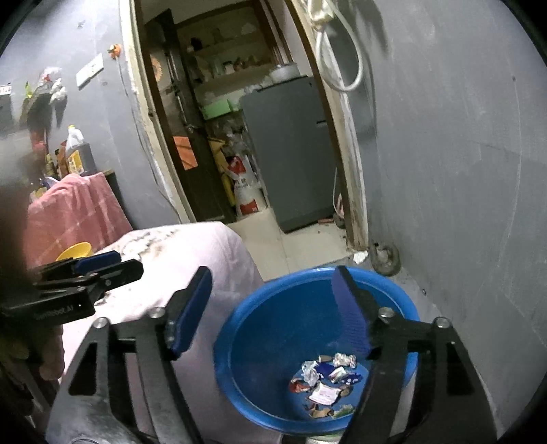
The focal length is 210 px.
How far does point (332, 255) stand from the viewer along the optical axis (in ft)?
3.219

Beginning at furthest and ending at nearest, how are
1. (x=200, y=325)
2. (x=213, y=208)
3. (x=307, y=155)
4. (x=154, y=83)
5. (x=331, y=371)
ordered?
(x=213, y=208)
(x=307, y=155)
(x=154, y=83)
(x=331, y=371)
(x=200, y=325)

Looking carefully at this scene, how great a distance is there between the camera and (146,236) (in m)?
0.410

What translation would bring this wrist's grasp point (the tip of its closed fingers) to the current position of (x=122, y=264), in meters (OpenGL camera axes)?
(-0.124, -0.003, -0.012)

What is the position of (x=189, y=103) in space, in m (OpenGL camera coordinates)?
(-0.597, 0.853, -1.330)

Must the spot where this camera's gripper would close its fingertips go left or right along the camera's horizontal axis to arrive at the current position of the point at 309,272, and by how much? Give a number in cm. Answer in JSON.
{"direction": "right", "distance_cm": 6.7}

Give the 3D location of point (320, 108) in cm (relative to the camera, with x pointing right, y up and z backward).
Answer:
(27.7, 58.7, -100.2)

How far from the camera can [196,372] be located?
176mm

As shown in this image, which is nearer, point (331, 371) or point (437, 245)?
point (331, 371)

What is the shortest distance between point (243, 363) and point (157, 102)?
0.910 m

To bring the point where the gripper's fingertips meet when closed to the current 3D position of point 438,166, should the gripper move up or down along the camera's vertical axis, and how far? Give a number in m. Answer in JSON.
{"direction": "up", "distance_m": 0.173}

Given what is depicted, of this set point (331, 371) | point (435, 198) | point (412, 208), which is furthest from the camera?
point (412, 208)

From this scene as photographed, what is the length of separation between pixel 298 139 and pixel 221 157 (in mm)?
751

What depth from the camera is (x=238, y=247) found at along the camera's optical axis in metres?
0.398

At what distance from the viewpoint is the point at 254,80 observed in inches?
66.98

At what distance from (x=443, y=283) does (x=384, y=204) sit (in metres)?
0.429

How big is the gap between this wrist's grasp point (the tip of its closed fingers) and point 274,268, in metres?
0.951

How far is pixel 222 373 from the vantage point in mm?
199

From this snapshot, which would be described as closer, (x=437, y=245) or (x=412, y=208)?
(x=437, y=245)

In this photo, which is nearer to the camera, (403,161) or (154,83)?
(403,161)

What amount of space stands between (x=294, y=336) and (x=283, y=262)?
0.698 meters

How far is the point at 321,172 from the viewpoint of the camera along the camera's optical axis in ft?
3.719

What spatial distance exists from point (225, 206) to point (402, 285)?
134.2 cm

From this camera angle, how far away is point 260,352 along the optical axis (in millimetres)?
308

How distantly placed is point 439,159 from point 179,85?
1624 mm

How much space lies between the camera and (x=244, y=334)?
0.284 m

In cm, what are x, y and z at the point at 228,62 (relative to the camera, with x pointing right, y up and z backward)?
(-38.9, 145.8, -156.0)
